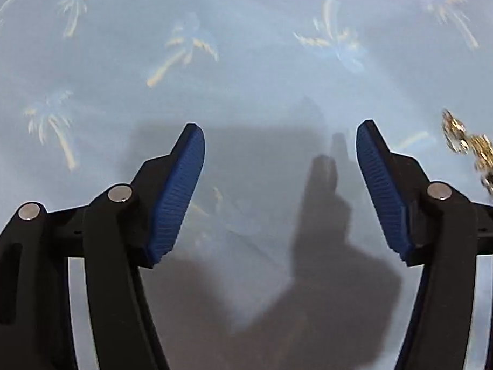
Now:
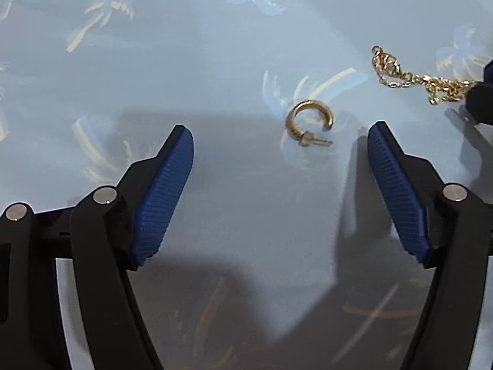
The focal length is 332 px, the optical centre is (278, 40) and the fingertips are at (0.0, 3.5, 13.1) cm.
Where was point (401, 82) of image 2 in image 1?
[463, 145]
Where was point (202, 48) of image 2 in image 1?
[291, 101]
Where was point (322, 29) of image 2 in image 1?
[400, 91]
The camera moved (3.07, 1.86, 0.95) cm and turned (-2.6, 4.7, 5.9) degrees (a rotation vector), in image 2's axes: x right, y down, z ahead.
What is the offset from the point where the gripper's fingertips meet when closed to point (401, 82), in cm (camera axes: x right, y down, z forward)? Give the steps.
Match in image 1: (463, 145)
Lens distortion: too large to triangulate
Depth: about 14.1 cm
Right of the camera: about 5.5 cm
Down from the camera: about 1.9 cm
From the fingertips = (right, down, depth) - fingertips = (5.5, 1.9, 14.1) - (0.0, 3.5, 13.1) = (5.5, -1.6, 1.0) cm
Between the fingers? no
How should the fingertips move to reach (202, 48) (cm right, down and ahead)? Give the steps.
Match in image 1: (291, 101)
Lens distortion: small
With the camera's turn undone = (291, 101) rotated by (2.6, -4.7, -5.9) degrees = (269, 85)
Parallax in x = 269 - 202 = 67 px
Pixels from centre = 269 - 278 = -9 px
Depth = (focal length * move right - pixels from centre * move ahead) / parallax = (332 * 3.07 - (-9) * 0.95) / 67 = (1019.24 - (-8.55)) / 67 = 1027.79 / 67 = 15.3 cm
Right of the camera = (x - centre x) * depth / focal length = (202 - 278) * 15.3 / 332 = -3.5 cm
Down from the camera = (y - centre y) * depth / focal length = (48 - 40) * 15.3 / 332 = 0.4 cm
From the fingertips = (right, down, depth) - fingertips = (-3.5, 0.4, 15.3) - (0.0, 3.5, 13.1) = (-3.5, -3.1, 2.2) cm
Between the fingers? no
